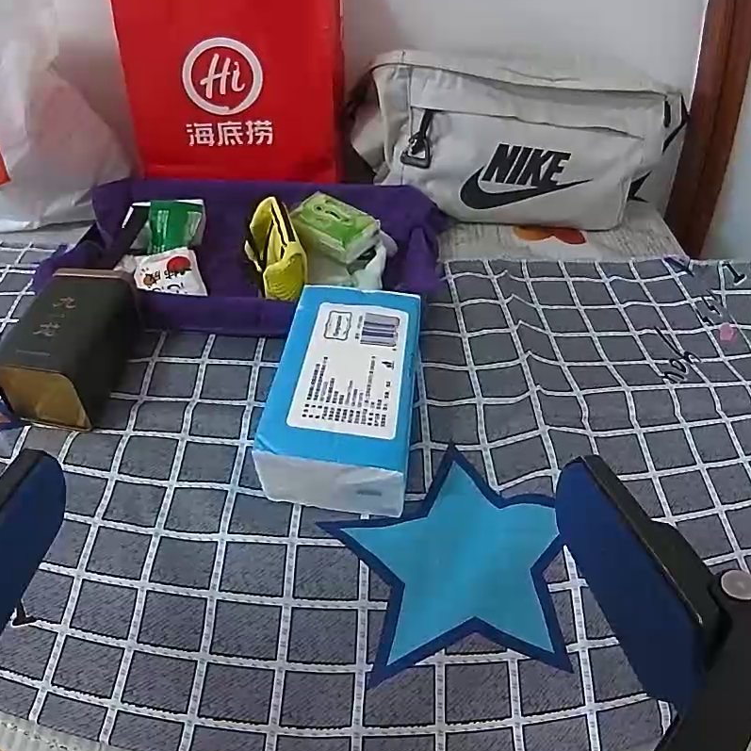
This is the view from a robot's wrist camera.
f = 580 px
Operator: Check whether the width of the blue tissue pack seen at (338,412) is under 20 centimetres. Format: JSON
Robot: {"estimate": true}
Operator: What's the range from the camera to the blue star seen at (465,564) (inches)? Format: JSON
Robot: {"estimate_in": 12.2}
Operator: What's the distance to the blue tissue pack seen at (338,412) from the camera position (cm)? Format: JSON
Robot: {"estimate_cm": 34.5}
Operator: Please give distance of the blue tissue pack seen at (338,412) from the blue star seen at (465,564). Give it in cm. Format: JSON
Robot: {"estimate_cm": 12.2}
